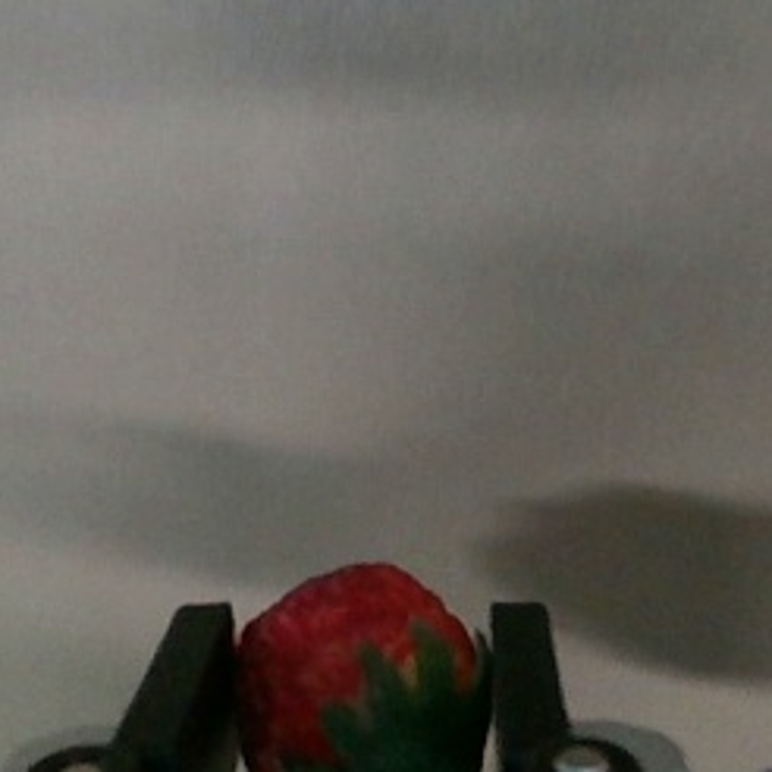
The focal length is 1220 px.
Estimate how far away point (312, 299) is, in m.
0.188
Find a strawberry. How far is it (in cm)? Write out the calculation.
Pixel: (359, 673)
Edges: (240, 704), (487, 704)
Span in the image = 487 − 240 = 247 px
Physical span ≈ 2.7 cm
Depth = focal length × physical span ÷ span in the image = 1220 × 2.7 ÷ 247 = 13.3 cm
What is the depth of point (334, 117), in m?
0.178
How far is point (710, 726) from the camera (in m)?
0.177
